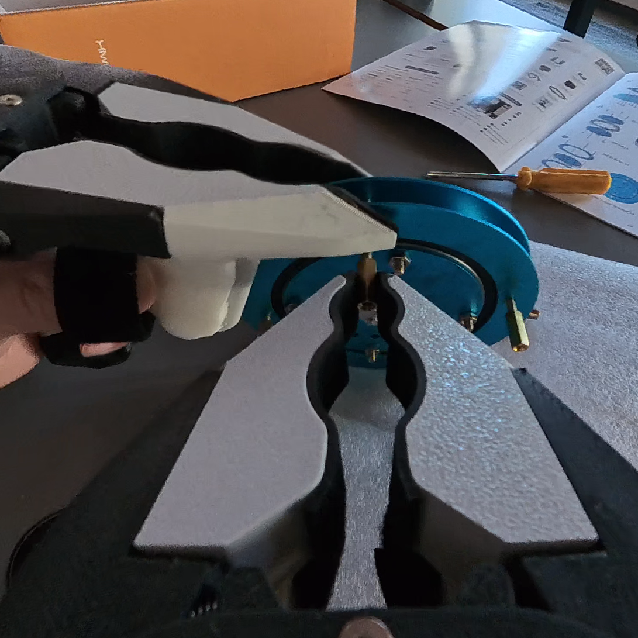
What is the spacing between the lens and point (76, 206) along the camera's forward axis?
119mm

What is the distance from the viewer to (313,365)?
98 mm

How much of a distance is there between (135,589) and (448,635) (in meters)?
0.04

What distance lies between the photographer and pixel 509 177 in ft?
1.16

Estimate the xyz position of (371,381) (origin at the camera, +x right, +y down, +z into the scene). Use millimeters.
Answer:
(28, 32, 237)

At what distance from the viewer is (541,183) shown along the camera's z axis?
34.4 centimetres

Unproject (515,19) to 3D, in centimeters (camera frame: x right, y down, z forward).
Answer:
(27.7, -41.5, 62.7)

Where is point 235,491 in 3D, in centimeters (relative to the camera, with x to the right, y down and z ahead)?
(-1.2, 2.6, 7.3)

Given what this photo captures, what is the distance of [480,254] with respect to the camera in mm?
154

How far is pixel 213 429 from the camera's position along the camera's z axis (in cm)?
8.5

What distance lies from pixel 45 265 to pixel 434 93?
389 mm

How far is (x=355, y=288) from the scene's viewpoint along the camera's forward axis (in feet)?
0.44

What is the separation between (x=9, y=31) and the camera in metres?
0.33

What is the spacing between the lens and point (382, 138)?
40.4 centimetres
